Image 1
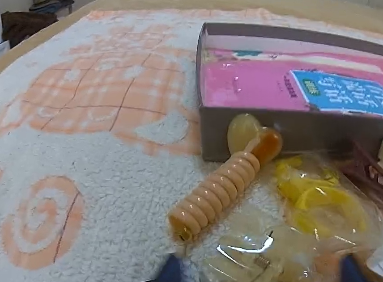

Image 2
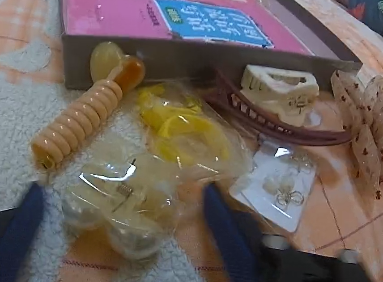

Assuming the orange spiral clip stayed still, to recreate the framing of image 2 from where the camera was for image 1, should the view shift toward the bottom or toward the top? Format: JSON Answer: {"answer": "toward the bottom"}
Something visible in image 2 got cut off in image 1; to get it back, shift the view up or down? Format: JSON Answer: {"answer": "down"}
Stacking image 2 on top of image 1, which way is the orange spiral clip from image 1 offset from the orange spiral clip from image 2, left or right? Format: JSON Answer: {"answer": "right"}
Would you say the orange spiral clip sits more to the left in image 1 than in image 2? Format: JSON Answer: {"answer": "no"}
